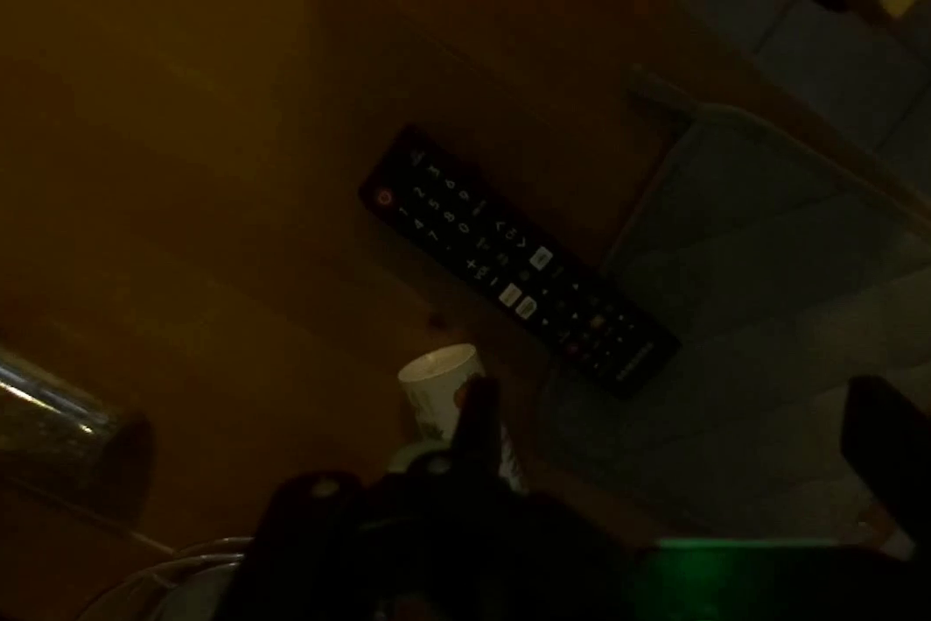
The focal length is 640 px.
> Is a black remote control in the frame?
Yes
